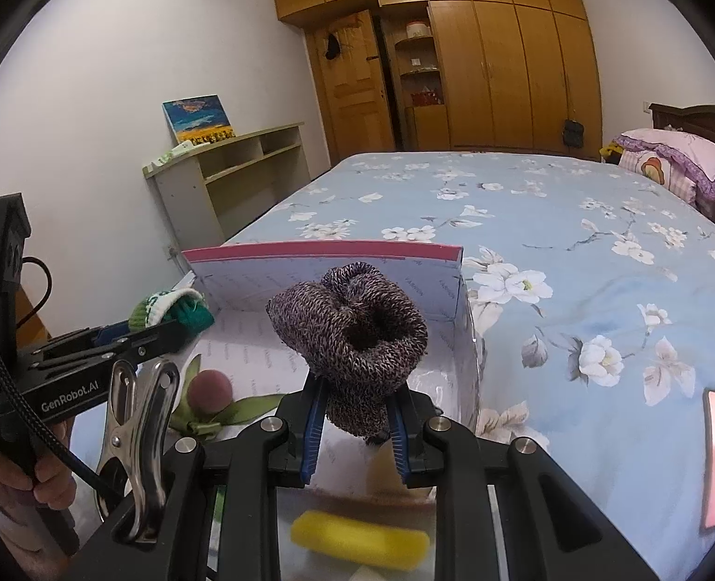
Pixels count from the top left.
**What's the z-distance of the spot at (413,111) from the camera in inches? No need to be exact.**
95 inches.

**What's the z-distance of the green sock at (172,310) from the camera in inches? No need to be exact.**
7 inches.

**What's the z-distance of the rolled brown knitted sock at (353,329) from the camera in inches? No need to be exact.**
4 inches.

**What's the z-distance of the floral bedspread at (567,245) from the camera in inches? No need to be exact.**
14 inches.

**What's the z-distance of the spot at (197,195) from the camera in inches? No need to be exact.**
45 inches.

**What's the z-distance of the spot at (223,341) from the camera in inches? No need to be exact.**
11 inches.

